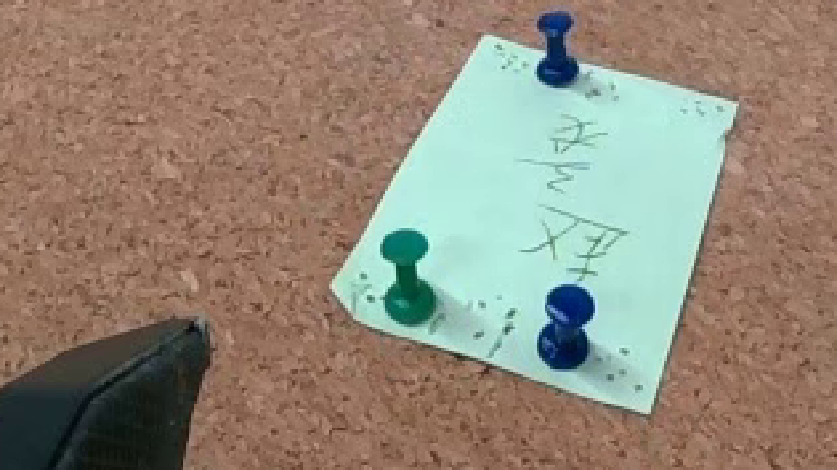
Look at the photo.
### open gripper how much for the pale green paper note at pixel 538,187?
Around 51 mm

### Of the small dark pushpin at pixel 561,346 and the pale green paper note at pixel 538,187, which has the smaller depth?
The small dark pushpin

